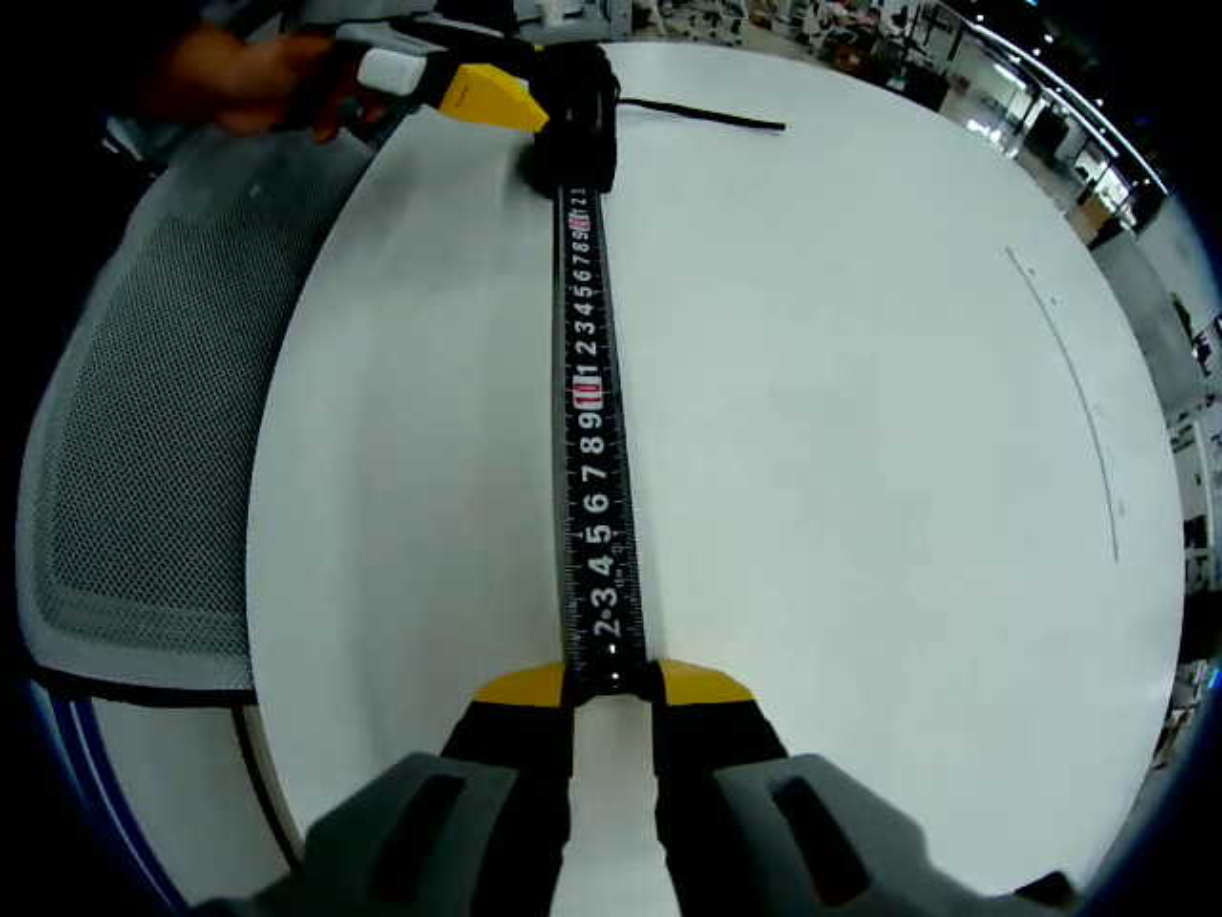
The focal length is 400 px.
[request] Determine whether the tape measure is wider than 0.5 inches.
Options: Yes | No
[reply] Yes
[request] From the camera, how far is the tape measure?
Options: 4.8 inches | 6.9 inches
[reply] 4.8 inches
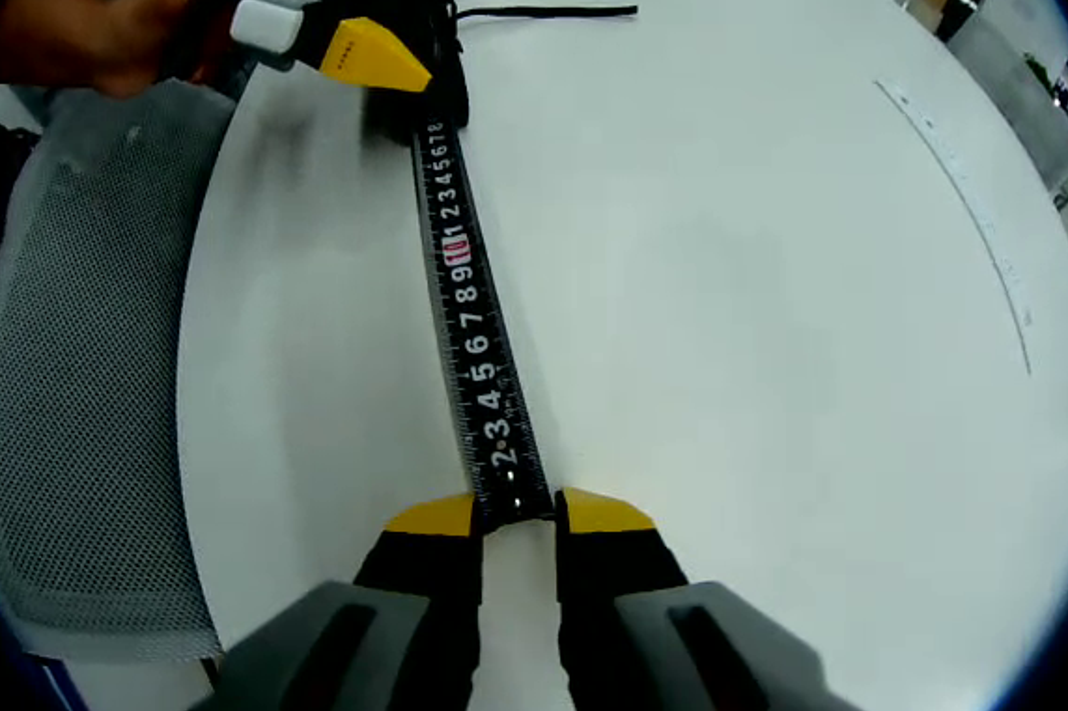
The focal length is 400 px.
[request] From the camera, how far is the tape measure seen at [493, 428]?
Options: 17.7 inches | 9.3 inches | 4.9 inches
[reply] 4.9 inches
